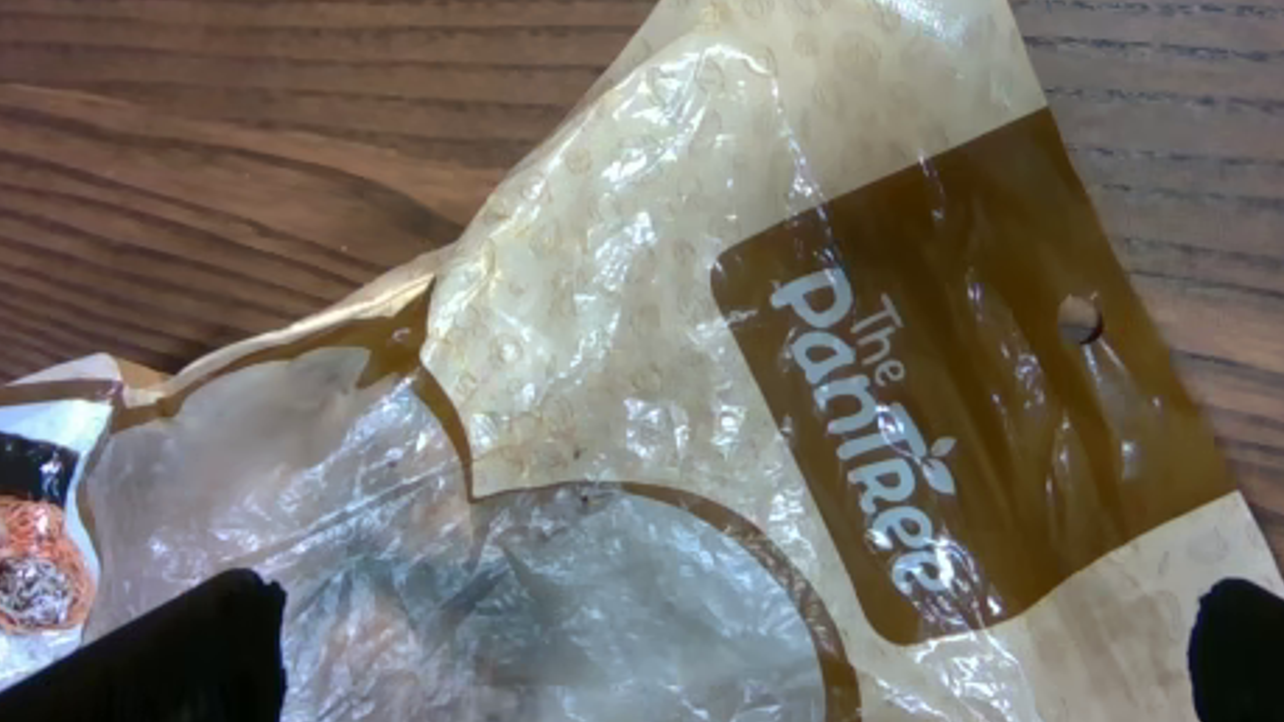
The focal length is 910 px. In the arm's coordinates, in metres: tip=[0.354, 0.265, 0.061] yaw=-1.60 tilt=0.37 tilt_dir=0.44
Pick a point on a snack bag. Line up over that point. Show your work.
Snack bag: pixel (725, 493)
Going straight down, the gripper lands at: (820, 463)
Error right in the picture ~ -0.016 m
Error up in the picture ~ -0.006 m
Picture right, in the arm's axes = (cos(yaw), sin(yaw)) = (cos(-1.60), sin(-1.60)) = (-0.029, -1.000)
Picture up, in the arm's axes = (-sin(yaw), cos(yaw)) = (1.000, -0.029)
Move = error right * picture right + error up * picture up = -0.016 * (-0.029, -1.000) + (-0.006) * (1.000, -0.029) = (-0.006, 0.016) m
New position = tip + move = (0.354, 0.265) + (-0.006, 0.016) = (0.348, 0.281) m
Length of the move = sqrt((-0.006)**2 + 0.016**2) = 0.017 m
Lined up to begin with (within 0.02 m)? 0.017 < 0.02, so yes
